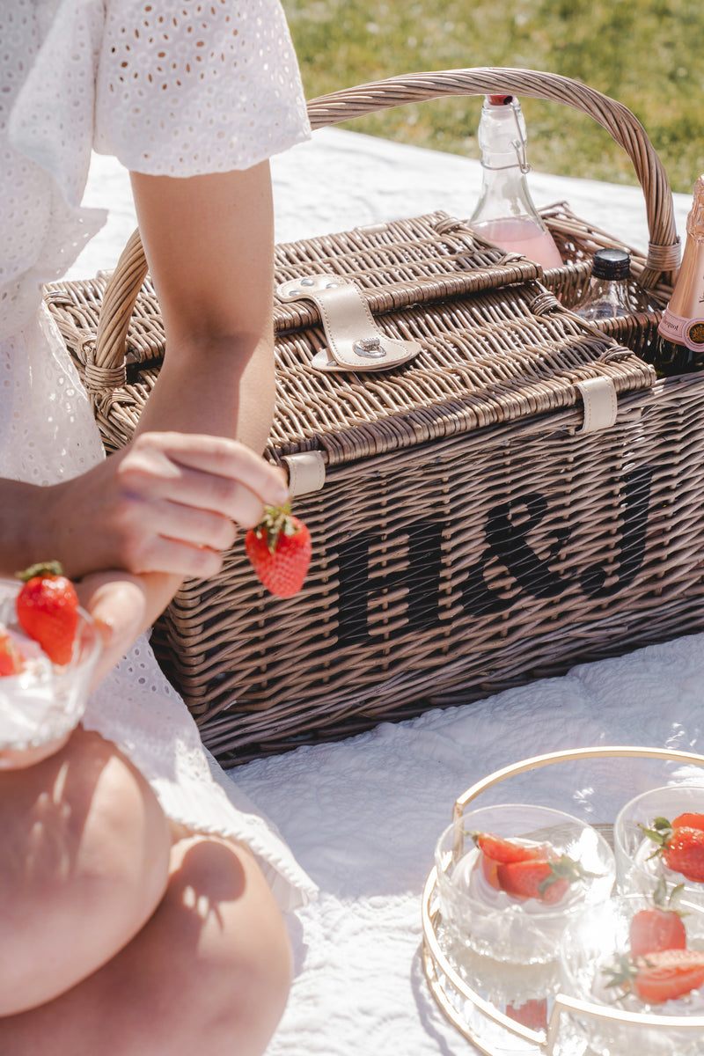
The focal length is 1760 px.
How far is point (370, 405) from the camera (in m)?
1.197
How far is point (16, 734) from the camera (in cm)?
83.8
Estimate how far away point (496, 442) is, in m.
1.197
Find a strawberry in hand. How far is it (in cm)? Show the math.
Pixel: (48, 611)
Edge pixels: (38, 565), (62, 665)
Span in pixels = √((62 - 38)² + (665 - 565)²) = 103 px
Physical span ≈ 4.9 cm
Depth = focal length × physical span / span in pixels = 1760 × 4.9 / 103 = 83.7 cm
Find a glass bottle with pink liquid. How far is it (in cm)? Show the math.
Pixel: (509, 186)
Edge pixels: (490, 95), (524, 255)
Span in pixels = √((524 - 490)² + (255 - 95)²) = 164 px
Physical span ≈ 13.4 cm
Depth = focal length × physical span / span in pixels = 1760 × 13.4 / 164 = 143.8 cm
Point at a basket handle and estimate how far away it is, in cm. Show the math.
Pixel: (398, 96)
Edge pixels: (111, 278), (634, 117)
Span in pixels = √((634 - 111)² + (278 - 117)²) = 547 px
Physical span ≈ 38.1 cm
Depth = focal length × physical span / span in pixels = 1760 × 38.1 / 547 = 122.6 cm
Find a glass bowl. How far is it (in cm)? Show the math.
Pixel: (504, 912)
Edge pixels: (454, 957), (581, 820)
Span in pixels = √((581 - 454)² + (957 - 820)²) = 187 px
Physical span ≈ 10.8 cm
Depth = focal length × physical span / span in pixels = 1760 × 10.8 / 187 = 101.6 cm
